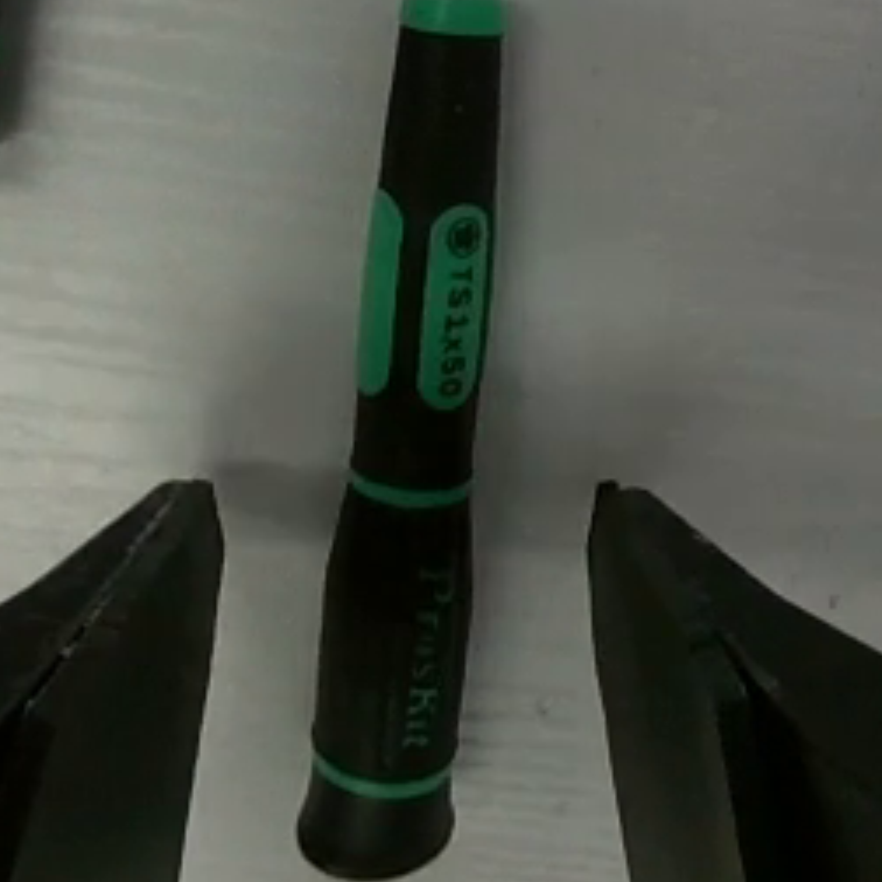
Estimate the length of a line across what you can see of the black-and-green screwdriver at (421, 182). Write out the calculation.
Actual size ≈ 1.2 cm
Edges: (378, 178), (496, 191)
Size in pixels = √((496 − 378)² + (191 − 178)²) = 119 px
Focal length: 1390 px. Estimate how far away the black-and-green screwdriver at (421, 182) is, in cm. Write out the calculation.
Depth = focal length × actual size ÷ size in pixels = 1390 × 1.2 ÷ 119 = 14.0 cm
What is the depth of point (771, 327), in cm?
14.6
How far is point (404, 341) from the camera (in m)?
0.14
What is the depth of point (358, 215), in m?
0.14
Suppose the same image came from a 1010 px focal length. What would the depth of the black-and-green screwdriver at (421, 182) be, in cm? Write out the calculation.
Depth = focal length × actual size ÷ size in pixels = 1010 × 1.2 ÷ 119 = 10.2 cm
